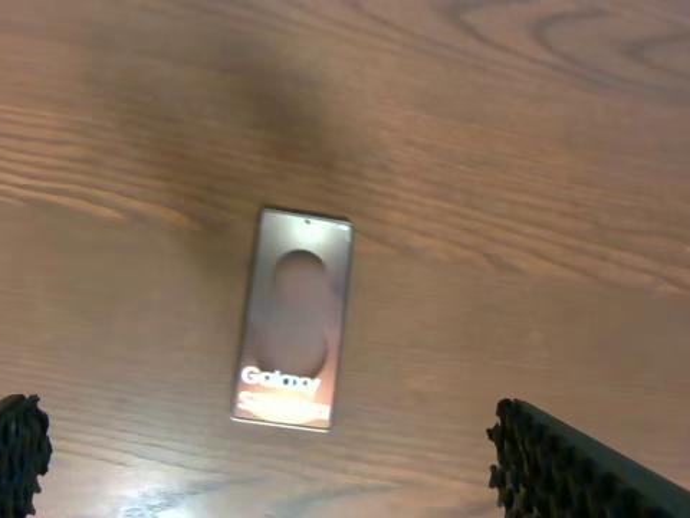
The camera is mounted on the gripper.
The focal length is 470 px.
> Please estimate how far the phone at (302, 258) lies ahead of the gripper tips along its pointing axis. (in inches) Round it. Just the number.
11
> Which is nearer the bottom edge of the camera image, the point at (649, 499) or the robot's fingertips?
the point at (649, 499)
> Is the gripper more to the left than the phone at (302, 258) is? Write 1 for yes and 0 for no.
1
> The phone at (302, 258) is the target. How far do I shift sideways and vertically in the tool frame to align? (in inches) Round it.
right 1, down 4
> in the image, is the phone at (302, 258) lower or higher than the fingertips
higher
